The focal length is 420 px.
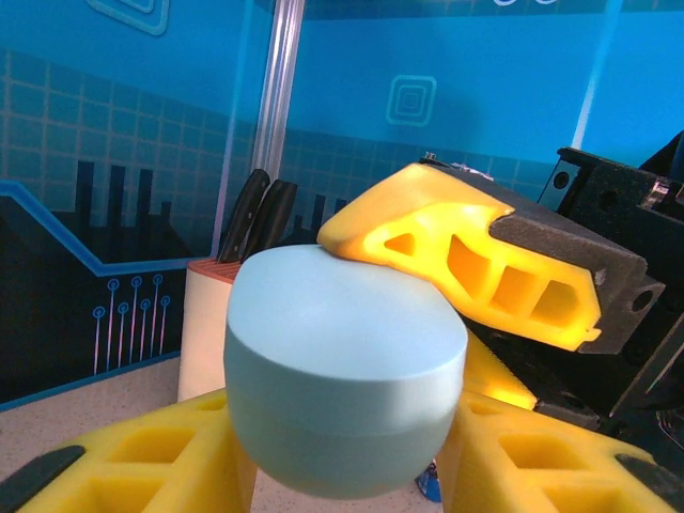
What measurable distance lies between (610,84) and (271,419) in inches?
24.93

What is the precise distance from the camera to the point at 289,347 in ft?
0.180

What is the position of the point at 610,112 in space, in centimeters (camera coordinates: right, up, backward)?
(34.3, 18.2, -52.5)

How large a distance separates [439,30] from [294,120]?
286 mm

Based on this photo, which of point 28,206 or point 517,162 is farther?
point 517,162

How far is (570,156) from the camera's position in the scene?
0.136 meters

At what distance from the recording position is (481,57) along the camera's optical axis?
0.596 meters

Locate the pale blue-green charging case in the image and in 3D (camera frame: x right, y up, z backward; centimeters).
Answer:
[342, 363], at (0.0, -1.4, -5.3)

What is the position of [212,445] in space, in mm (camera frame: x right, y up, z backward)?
(-20, -29, -64)

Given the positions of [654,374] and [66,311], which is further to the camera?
[66,311]

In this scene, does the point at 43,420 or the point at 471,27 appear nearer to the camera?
the point at 43,420

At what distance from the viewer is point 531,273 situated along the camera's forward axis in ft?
0.281

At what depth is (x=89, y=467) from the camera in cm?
5.7

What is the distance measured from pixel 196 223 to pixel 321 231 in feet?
2.151

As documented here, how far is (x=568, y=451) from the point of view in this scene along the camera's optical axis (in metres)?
0.063

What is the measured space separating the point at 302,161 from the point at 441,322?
0.717 meters

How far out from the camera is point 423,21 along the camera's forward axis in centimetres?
63.3

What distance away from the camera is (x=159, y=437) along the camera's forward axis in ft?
0.226
